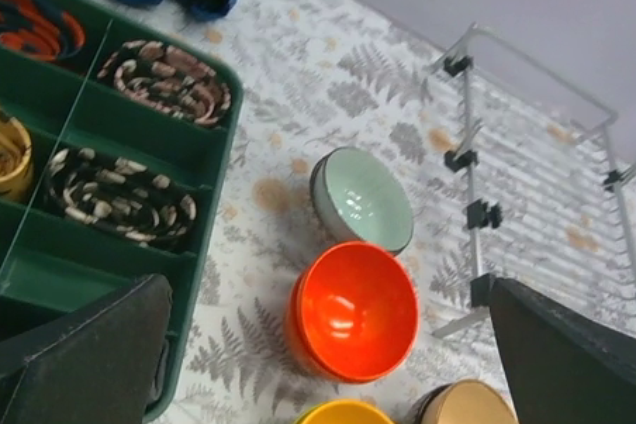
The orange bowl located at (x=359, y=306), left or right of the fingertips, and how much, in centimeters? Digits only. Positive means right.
+2.3
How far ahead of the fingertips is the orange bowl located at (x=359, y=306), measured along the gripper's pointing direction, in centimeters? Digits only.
17.3
